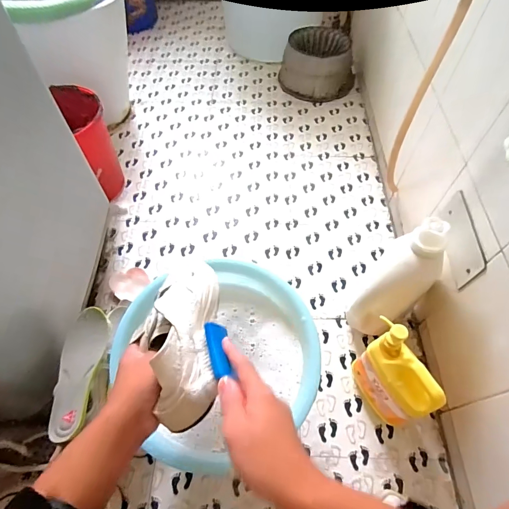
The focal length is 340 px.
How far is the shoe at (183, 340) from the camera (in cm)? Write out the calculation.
Edges: (182, 262), (178, 432)
Physical span across the line of sight ≈ 21.3 cm
Span in the image = √((182 − 178)² + (432 − 262)²) = 170 px
Depth = focal length × physical span / span in the image = 340 × 21.3 / 170 = 42.6 cm
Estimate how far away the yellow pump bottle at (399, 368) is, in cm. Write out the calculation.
Edges: (380, 316), (436, 411)
Physical span across the line of sight ≈ 22.1 cm
Span in the image = √((436 − 380)² + (411 − 316)²) = 110 px
Depth = focal length × physical span / span in the image = 340 × 22.1 / 110 = 68.3 cm
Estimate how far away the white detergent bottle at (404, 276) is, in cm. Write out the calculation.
Edges: (448, 223), (352, 328)
Physical span across the line of sight ≈ 28.7 cm
Span in the image = √((448 − 352)² + (328 − 223)²) = 142 px
Depth = focal length × physical span / span in the image = 340 × 28.7 / 142 = 68.7 cm
